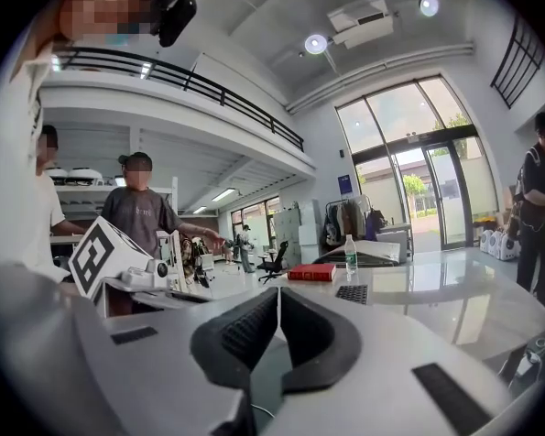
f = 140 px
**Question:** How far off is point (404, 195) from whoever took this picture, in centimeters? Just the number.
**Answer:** 245.0

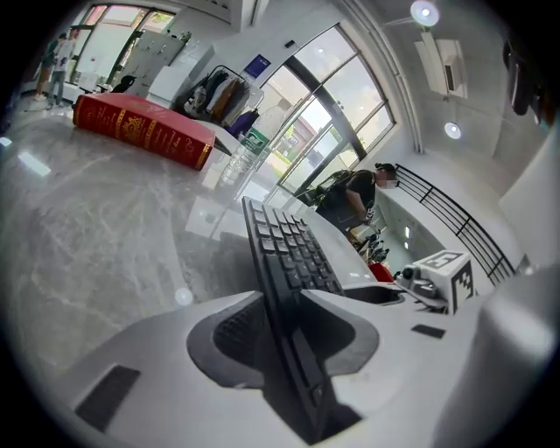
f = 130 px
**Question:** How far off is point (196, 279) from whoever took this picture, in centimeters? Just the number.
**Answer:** 9.4

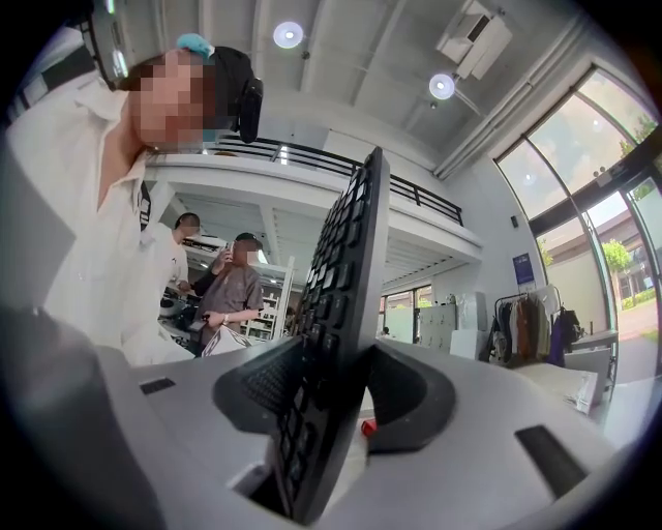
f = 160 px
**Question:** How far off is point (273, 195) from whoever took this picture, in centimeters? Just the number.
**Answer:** 178.0

